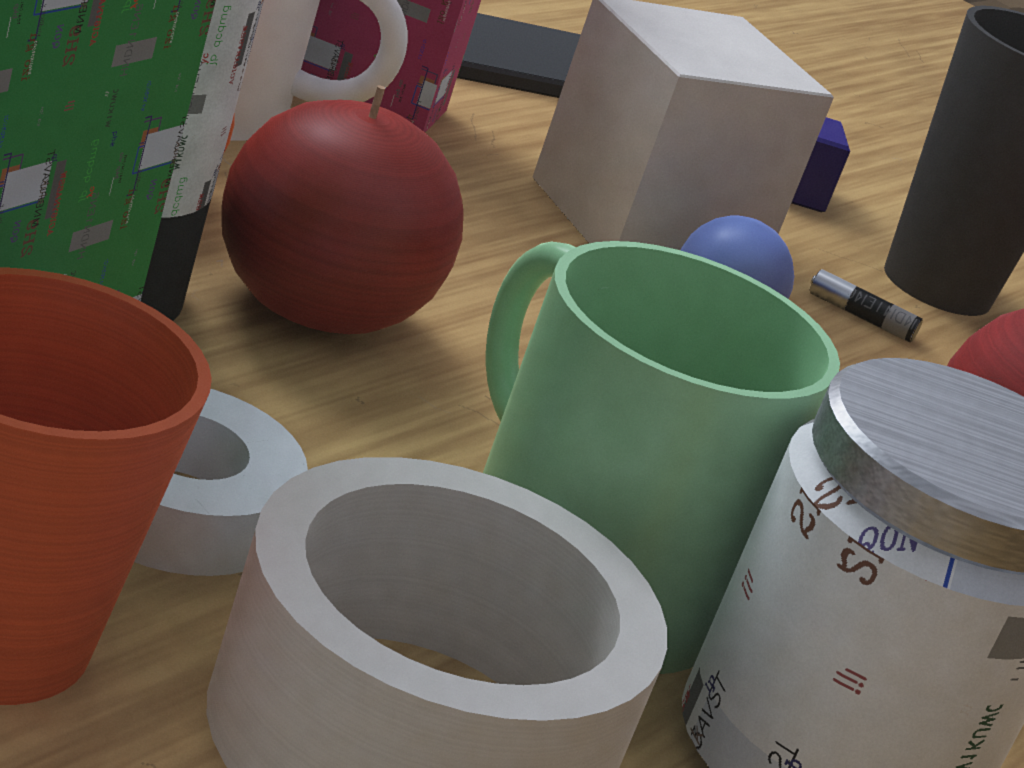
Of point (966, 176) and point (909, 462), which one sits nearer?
point (909, 462)

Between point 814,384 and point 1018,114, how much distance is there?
1.005 ft

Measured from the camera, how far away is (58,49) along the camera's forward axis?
50.2 cm

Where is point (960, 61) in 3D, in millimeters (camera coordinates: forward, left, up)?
(818, -174, 125)

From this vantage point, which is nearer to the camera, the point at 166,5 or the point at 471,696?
the point at 471,696

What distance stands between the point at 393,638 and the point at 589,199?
0.976ft

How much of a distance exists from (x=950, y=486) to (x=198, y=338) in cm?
26.2

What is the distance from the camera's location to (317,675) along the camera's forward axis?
45.3 centimetres

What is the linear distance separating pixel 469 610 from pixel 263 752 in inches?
3.33

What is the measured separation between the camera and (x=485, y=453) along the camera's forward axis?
63.9 cm

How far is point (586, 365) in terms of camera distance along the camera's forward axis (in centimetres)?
53.0

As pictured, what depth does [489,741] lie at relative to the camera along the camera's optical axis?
1.475ft

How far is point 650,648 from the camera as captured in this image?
0.486 m

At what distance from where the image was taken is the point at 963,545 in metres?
0.476

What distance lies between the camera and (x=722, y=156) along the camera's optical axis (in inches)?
30.64

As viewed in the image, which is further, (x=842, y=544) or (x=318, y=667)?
(x=842, y=544)

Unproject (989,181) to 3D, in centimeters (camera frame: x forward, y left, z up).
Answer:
(81.9, -18.5, 7.9)
